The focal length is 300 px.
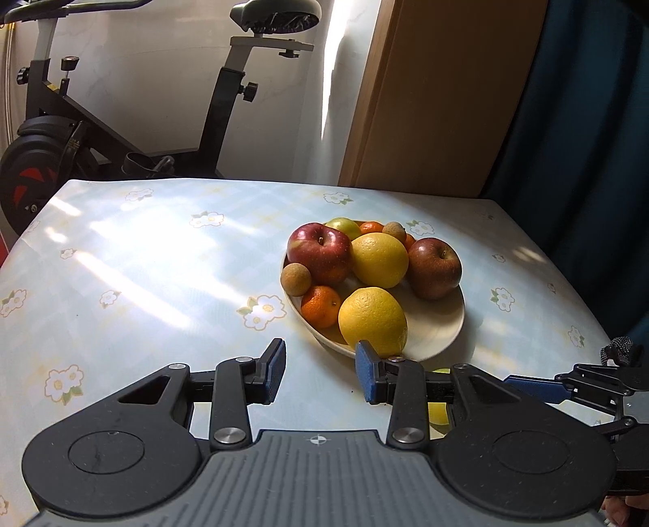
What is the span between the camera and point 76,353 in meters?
0.208

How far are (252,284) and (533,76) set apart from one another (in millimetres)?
663

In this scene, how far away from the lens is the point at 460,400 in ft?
0.251

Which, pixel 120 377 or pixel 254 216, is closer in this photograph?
pixel 120 377

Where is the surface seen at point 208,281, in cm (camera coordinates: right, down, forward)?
(-11.6, 0.7, 30.4)

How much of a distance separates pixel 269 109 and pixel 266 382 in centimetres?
106.3

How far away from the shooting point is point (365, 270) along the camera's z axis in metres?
0.302

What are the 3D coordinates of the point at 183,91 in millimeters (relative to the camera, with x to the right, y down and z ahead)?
(-459, -623, 818)

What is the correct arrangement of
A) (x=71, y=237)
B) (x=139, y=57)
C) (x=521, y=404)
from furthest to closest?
1. (x=139, y=57)
2. (x=71, y=237)
3. (x=521, y=404)

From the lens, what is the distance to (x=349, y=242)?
0.291m

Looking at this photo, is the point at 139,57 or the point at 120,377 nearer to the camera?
the point at 120,377

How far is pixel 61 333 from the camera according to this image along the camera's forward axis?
0.215 meters

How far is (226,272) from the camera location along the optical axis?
317 mm

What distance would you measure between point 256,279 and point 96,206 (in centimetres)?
29.6

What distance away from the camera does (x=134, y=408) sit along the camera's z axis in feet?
0.207

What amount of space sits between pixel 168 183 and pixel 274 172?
29.36 inches

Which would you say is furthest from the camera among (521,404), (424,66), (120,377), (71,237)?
(424,66)

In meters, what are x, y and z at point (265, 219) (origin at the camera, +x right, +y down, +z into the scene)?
(-0.071, -0.073, 0.397)

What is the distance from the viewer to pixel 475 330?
1.032 feet

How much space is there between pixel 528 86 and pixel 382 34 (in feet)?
1.104

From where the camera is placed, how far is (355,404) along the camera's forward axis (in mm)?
237

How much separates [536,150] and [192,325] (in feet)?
2.342

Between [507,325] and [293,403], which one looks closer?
[293,403]
